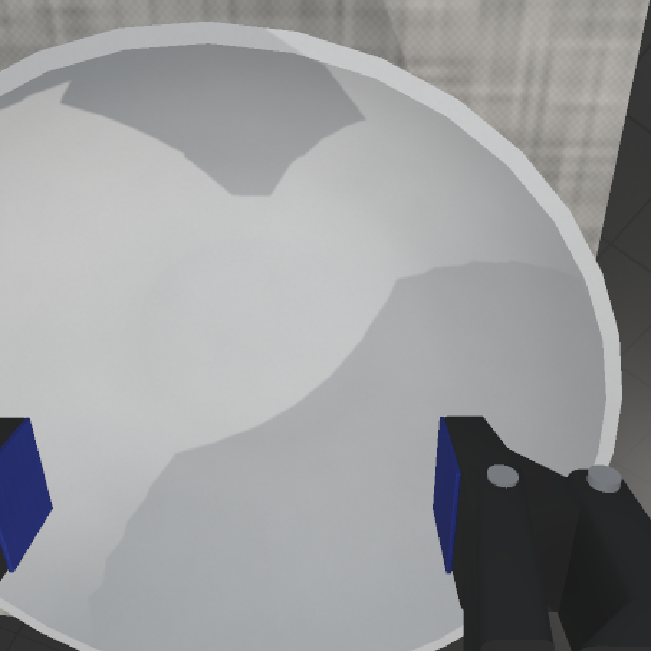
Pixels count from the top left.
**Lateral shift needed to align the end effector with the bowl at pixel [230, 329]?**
0.008 meters to the left

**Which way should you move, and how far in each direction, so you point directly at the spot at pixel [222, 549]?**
0.013 meters to the left, then 0.058 meters down

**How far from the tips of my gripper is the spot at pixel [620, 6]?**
0.122 meters

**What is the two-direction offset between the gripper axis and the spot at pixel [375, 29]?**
0.027 meters to the right, then 0.076 meters up

